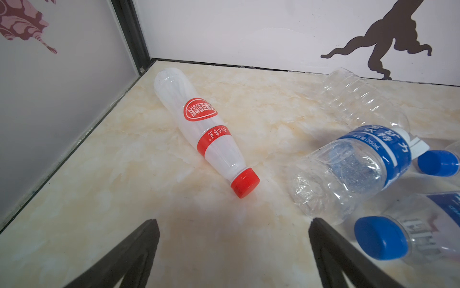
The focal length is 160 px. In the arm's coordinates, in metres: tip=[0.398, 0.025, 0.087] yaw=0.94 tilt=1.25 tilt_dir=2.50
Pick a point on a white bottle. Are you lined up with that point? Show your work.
White bottle: at (205, 131)
Where the gripper would land if it went straight down: (228, 258)
Error right in the image ≈ -0.028 m
Error up in the image ≈ 0.108 m
Image right, in the arm's axes = (cos(yaw), sin(yaw)) = (cos(0.94), sin(0.94)) = (0.590, 0.808)
Image up, in the arm's axes = (-sin(yaw), cos(yaw)) = (-0.808, 0.590)
Move = error right * image right + error up * image up = -0.028 * (0.590, 0.808) + 0.108 * (-0.808, 0.590) = (-0.104, 0.041) m
Target = tip + move = (0.398, 0.025) + (-0.104, 0.041) = (0.294, 0.066) m
Length of the move = sqrt((-0.104)^2 + 0.041^2) = 0.112 m
Lined up (within 0.02 m)? 0.112 >= 0.02, so no
